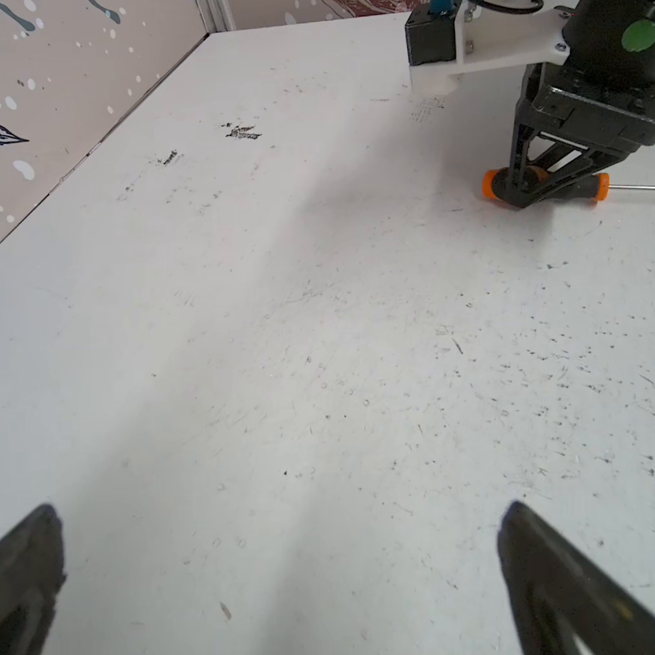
Question: How far forward until the jaws are level with the screwdriver?
Answer: ~9.8 inches

Question: Lateral offset direction of the screwdriver relative to the TCP: left or right?
Answer: right

